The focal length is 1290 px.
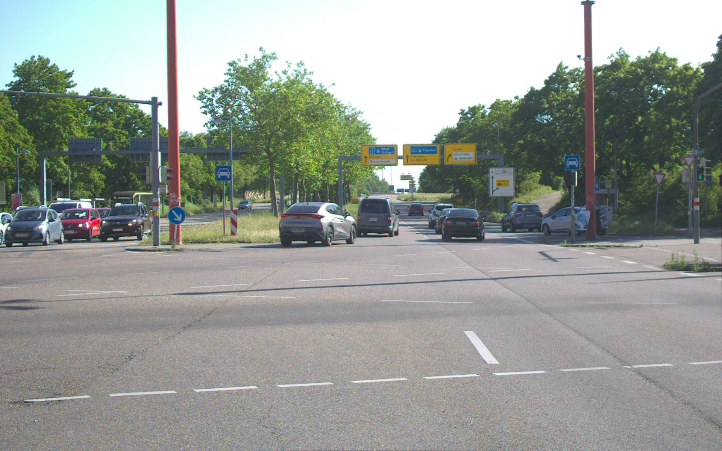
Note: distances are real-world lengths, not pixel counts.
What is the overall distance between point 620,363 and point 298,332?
14.3 feet

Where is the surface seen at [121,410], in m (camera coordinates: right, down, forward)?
(-1.80, 1.43, 9.79)

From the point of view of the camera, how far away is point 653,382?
1149cm

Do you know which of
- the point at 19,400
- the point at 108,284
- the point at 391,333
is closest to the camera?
the point at 19,400

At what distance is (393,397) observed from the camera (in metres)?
10.5

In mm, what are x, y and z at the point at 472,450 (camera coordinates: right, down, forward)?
(733, 1468, 8314)

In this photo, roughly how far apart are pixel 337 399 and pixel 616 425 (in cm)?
234

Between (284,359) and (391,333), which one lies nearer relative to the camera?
(284,359)

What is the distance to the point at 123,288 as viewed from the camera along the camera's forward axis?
2329cm

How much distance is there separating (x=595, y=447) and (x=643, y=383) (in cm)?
306

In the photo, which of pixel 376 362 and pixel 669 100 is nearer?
pixel 376 362

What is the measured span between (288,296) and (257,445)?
41.4ft

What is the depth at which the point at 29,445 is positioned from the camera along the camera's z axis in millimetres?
8441

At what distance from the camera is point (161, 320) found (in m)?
16.9

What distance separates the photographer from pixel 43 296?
21.2 m

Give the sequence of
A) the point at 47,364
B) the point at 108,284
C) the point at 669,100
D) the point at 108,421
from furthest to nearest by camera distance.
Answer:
the point at 669,100
the point at 108,284
the point at 47,364
the point at 108,421

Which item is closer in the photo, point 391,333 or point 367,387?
point 367,387

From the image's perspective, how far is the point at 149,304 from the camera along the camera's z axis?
64.3 ft

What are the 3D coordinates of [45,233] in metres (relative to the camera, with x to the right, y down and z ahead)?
(-12.25, 0.50, 50.42)

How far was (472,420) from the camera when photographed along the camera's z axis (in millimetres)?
9454

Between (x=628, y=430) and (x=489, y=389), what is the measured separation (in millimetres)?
2105

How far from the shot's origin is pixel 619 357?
519 inches

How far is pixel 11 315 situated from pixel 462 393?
8988 mm
